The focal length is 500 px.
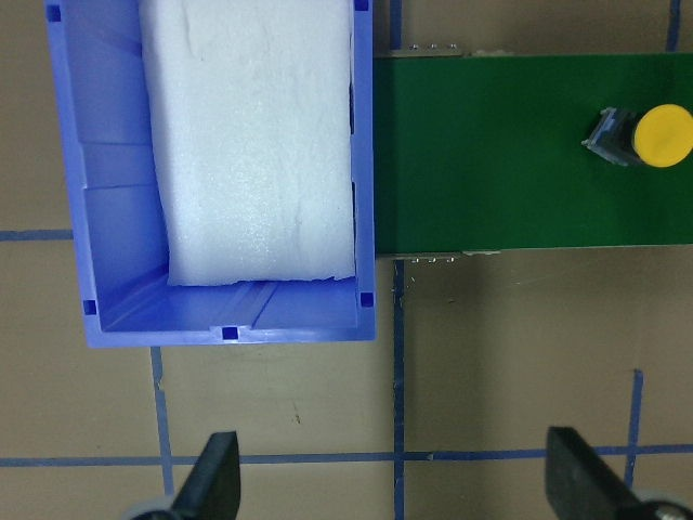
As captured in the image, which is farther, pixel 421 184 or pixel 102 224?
pixel 421 184

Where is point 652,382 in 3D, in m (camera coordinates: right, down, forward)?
(0.305, 0.122, 0.504)

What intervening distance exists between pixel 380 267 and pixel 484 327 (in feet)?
0.39

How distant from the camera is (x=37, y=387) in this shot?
1.657ft

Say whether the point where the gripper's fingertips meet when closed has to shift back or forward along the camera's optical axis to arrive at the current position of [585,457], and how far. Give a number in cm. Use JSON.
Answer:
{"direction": "back", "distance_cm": 3.6}

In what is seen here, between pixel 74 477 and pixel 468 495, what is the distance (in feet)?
1.36

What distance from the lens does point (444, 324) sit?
491 millimetres

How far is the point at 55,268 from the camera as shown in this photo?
1.572ft

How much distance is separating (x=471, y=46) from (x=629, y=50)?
5.51 inches

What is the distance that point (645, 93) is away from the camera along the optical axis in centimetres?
38.1

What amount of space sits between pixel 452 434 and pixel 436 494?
0.230ft

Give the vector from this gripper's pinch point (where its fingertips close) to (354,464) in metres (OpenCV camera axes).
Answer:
(-0.007, 0.152, 0.361)

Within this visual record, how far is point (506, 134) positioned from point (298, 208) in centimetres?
17.9

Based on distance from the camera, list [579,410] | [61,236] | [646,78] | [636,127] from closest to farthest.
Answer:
1. [636,127]
2. [646,78]
3. [61,236]
4. [579,410]

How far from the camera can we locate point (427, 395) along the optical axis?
0.51m

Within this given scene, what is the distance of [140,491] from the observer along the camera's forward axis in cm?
52.8

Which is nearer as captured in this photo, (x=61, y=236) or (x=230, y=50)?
(x=230, y=50)

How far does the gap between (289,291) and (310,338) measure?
0.295ft

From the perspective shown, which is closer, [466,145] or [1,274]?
[466,145]

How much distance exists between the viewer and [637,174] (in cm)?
39.2

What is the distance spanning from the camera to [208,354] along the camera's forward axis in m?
0.50

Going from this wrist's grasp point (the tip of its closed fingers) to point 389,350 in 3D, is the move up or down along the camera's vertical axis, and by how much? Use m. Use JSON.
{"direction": "down", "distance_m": 0.030}

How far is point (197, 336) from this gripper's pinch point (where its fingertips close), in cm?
21.9

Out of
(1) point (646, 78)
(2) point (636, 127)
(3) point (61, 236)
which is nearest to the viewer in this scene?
(2) point (636, 127)

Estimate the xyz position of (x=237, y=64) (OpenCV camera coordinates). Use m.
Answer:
(-0.092, -0.162, 0.412)

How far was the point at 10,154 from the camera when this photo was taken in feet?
1.50

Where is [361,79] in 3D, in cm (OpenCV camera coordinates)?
(0.7, -11.4, 31.3)
